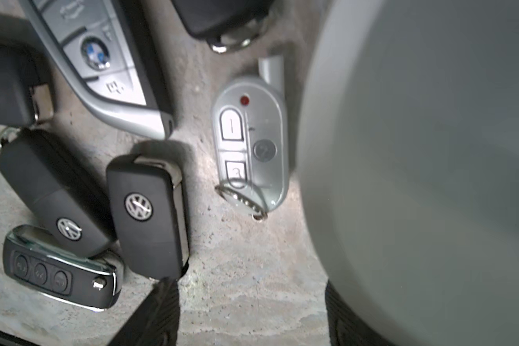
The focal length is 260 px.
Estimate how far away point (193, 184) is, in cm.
12.9
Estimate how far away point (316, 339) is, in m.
0.15
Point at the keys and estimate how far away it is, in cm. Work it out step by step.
Location: (149, 208)
Opposite edges: (142, 156), (153, 278)
Apparent size = √((153 - 142)² + (278 - 156)²) = 122 px
Real size ≈ 6.0 cm
Distance = focal length × real size / apparent size = 260 × 6.0 / 122 = 12.8 cm
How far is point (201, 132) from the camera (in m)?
0.12
